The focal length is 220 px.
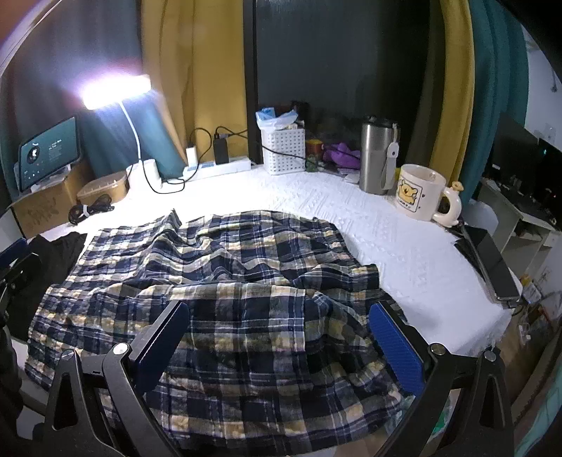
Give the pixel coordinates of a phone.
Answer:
[488, 260]

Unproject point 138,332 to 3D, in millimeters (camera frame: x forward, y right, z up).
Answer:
(164, -137, -88)

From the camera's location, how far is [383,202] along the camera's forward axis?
0.40 m

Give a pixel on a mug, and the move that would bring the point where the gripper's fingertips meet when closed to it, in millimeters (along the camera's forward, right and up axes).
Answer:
[420,197], offset (198, 252, 116)

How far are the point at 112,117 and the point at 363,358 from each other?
712 millimetres

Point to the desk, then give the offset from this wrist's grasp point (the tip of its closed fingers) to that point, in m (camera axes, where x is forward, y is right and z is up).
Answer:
(404, 246), offset (0.168, 0.191, 0.028)

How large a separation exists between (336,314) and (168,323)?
0.12 metres

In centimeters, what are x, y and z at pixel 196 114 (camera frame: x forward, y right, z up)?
(48.4, -22.8, 34.4)

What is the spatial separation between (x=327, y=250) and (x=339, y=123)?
19.99 inches

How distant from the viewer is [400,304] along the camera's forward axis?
0.22m

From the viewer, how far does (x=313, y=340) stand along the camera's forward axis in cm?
14.3

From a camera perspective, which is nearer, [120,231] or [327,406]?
[327,406]

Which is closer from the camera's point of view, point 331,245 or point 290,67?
point 331,245

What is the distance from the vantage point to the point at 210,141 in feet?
1.77

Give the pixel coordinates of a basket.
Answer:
(283, 149)

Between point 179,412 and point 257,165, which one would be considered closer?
point 179,412

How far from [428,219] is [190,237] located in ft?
1.40

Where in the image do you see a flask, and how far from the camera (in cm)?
(378, 162), 38.3 cm

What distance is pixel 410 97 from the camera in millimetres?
523

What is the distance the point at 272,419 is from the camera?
126 millimetres

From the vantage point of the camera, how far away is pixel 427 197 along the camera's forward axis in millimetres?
319

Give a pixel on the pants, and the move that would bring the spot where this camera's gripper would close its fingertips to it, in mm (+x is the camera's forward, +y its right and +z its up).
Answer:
(225, 281), offset (57, -50, 1)

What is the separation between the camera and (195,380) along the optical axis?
5.73 inches
